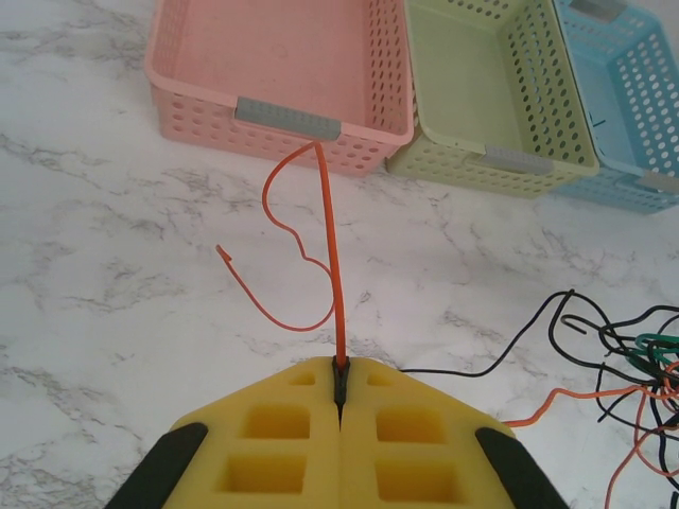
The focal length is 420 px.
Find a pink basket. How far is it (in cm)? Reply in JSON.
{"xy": [258, 79], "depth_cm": 40.8}
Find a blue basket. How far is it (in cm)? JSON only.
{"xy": [621, 53], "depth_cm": 62.0}
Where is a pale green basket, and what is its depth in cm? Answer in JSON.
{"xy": [503, 127], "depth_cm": 50.6}
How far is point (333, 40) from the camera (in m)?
0.461
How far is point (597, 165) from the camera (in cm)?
41.4
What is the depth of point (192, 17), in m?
0.406
